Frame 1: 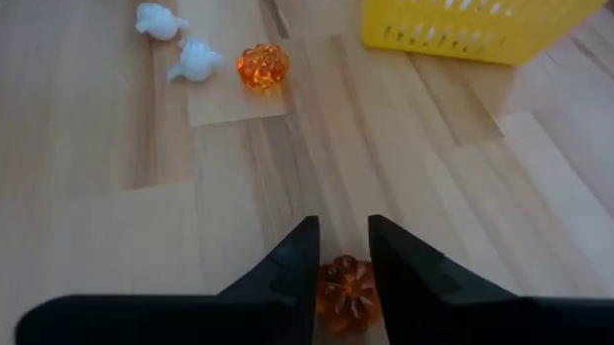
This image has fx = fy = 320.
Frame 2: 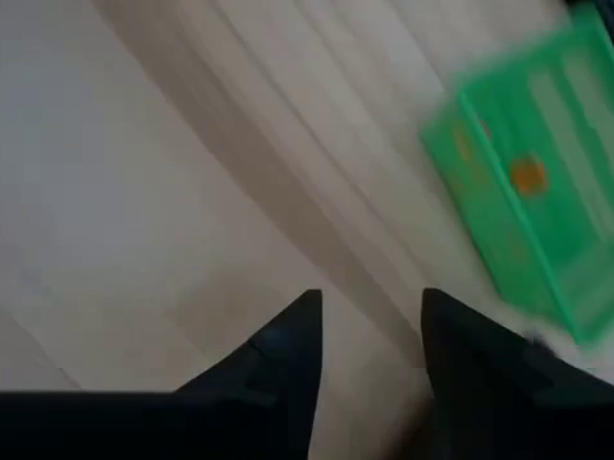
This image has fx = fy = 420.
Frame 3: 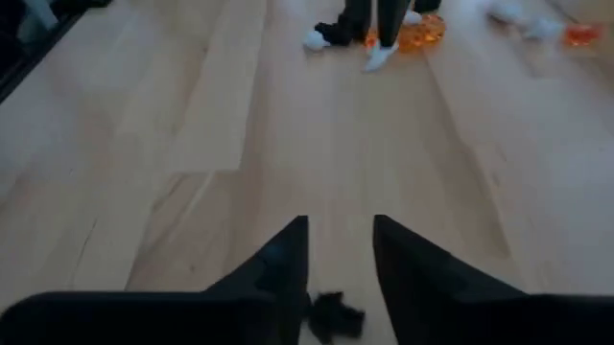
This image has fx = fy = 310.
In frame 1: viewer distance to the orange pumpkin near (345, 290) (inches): 3.7
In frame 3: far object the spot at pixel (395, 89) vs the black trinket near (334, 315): spot at pixel (395, 89)
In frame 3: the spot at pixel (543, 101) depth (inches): 8.4
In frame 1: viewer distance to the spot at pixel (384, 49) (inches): 6.0
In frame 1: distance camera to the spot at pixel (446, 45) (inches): 5.9
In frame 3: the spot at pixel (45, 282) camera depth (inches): 5.7
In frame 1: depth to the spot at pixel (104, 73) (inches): 4.9
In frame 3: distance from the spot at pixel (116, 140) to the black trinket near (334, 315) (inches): 6.9
